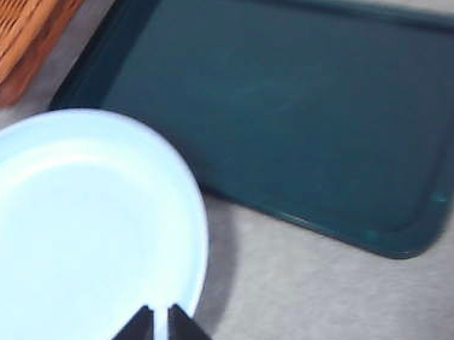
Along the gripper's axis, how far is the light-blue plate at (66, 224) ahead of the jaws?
approximately 0.220 meters

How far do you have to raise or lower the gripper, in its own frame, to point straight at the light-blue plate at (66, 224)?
0.078 meters down

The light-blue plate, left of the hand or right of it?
left

